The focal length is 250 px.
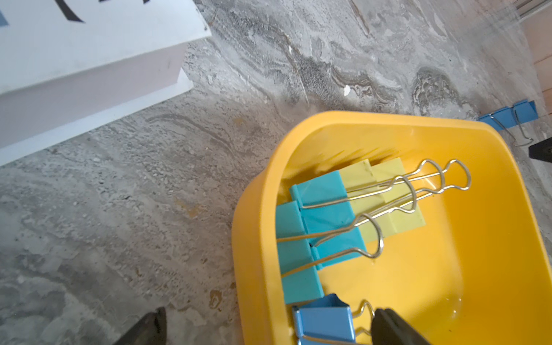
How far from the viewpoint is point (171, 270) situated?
0.12 meters

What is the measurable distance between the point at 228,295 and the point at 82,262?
69mm

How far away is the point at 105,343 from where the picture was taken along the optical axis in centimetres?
10.2

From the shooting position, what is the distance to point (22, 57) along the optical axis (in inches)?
2.95

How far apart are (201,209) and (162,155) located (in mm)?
34

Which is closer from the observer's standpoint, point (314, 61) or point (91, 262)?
point (91, 262)

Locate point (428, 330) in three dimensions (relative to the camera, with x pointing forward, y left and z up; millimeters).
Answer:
(194, -119, -116)

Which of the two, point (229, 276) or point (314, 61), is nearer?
point (229, 276)

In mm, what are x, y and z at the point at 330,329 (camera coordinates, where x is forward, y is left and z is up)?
(126, -28, -76)

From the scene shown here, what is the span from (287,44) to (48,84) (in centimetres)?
15.3

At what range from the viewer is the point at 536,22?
582mm

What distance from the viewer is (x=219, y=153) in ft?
0.47

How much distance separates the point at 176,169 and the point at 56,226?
5.4 centimetres

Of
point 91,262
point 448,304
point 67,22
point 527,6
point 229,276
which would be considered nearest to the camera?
point 67,22

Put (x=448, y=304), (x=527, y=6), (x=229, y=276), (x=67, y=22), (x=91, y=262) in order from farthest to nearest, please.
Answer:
(x=527, y=6)
(x=448, y=304)
(x=229, y=276)
(x=91, y=262)
(x=67, y=22)

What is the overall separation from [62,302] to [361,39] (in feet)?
0.92

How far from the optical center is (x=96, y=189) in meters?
0.11

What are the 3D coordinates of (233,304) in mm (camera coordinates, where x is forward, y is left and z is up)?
(130, 23, -66)

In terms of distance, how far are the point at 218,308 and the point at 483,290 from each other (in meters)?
0.23

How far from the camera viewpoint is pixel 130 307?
0.11m

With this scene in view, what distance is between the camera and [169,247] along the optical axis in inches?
4.76

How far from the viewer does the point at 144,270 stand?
0.373 ft
